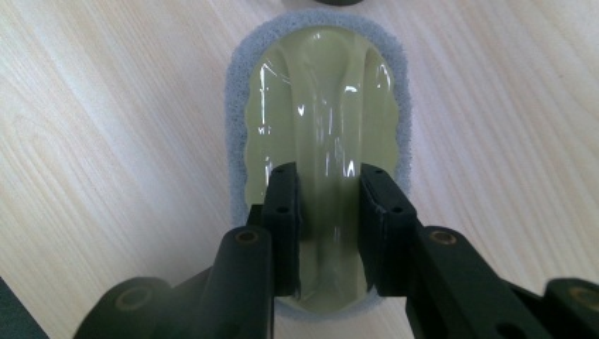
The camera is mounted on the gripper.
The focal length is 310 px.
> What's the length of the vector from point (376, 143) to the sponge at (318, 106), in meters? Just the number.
0.036
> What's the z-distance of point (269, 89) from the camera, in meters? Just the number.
0.108
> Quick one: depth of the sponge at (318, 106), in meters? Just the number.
0.094
